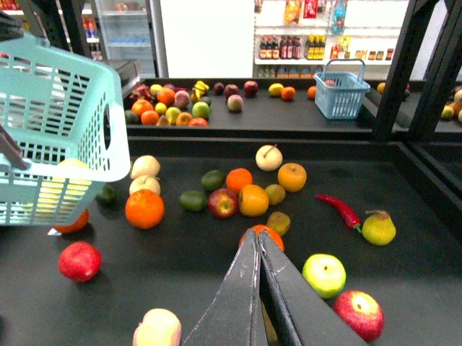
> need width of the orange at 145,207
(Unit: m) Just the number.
0.096
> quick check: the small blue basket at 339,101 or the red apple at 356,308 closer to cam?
red apple
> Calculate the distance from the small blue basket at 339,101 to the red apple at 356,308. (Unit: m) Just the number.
1.123
